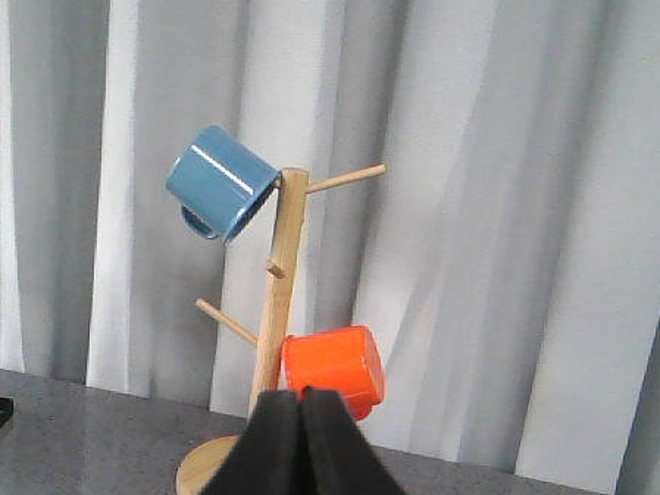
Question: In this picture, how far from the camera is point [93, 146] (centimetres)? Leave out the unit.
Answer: 70.6

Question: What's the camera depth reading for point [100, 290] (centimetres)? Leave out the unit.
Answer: 73.0

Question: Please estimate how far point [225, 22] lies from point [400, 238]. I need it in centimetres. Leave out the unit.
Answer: 25.2

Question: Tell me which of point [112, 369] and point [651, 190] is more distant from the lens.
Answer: point [112, 369]

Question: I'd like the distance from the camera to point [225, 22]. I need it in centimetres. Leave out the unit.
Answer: 66.0

